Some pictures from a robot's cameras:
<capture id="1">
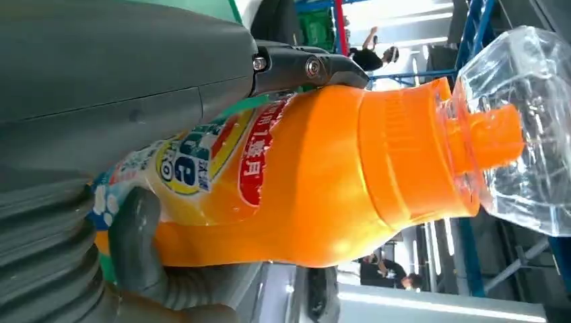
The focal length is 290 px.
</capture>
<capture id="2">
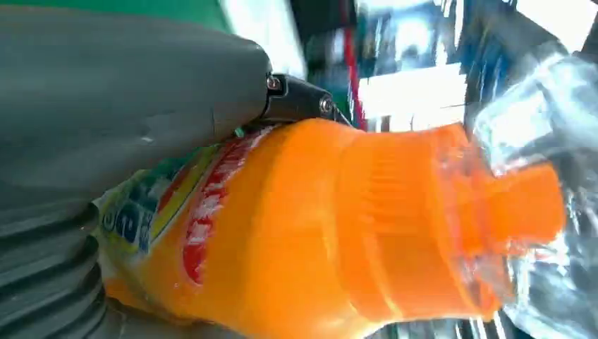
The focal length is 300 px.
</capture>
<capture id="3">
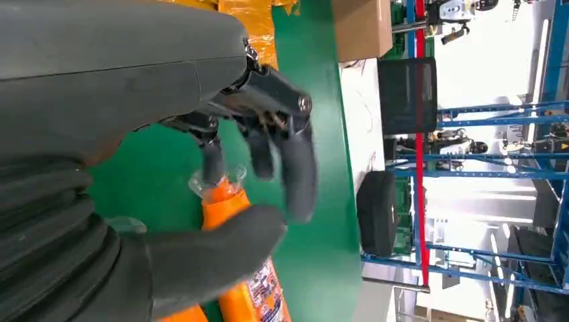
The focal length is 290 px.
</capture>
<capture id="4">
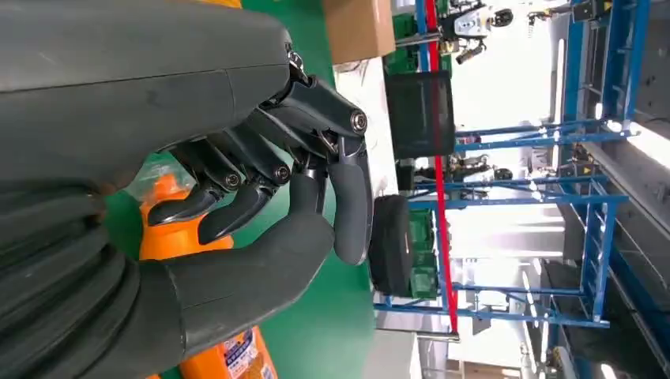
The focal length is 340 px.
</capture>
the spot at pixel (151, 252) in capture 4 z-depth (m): 0.30
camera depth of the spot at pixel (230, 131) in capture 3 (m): 0.40
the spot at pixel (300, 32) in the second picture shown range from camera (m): 1.67
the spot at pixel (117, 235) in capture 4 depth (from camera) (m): 0.30
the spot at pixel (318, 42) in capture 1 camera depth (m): 2.58
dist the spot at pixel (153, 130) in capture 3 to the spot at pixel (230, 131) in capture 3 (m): 0.12
